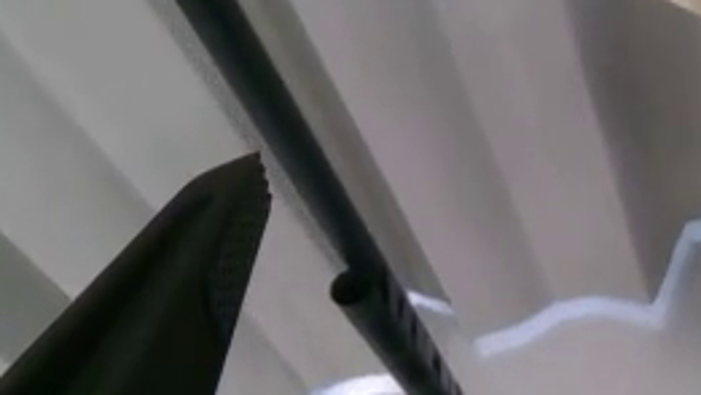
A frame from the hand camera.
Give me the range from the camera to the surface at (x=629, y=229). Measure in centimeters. Around 116.3 centimeters
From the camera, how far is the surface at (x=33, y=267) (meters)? Around 1.098 meters
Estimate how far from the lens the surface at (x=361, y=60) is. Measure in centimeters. Around 100.5 centimeters
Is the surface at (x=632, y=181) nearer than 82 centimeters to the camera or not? No
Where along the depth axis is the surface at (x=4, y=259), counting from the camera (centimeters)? Around 108.3 centimeters
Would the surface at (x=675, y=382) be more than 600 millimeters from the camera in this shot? Yes
